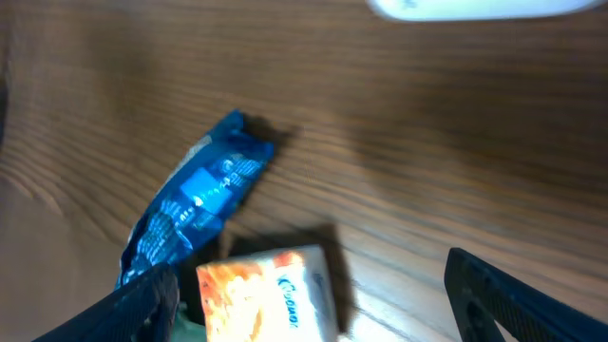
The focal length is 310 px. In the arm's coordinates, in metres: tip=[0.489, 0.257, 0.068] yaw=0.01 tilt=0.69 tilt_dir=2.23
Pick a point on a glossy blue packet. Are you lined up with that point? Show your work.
Glossy blue packet: at (212, 180)
Where the gripper would land if lowered straight down: (364, 250)
Error right in the image ≈ -0.071 m
Error up in the image ≈ 0.036 m
Image right, in the arm's axes = (cos(yaw), sin(yaw)) = (cos(0.01), sin(0.01)) = (1.000, 0.010)
Image up, in the arm's axes = (-sin(yaw), cos(yaw)) = (-0.010, 1.000)
Move = error right · image right + error up · image up = -0.071 · (1.000, 0.010) + 0.036 · (-0.010, 1.000) = (-0.071, 0.035) m
Goal = tip + move = (0.489, 0.257) + (-0.071, 0.035) = (0.418, 0.292) m
Distance to move = √((-0.071)² + 0.035²) = 0.079 m
Lined up (within 0.02 m)? 0.079 ≥ 0.02, so no
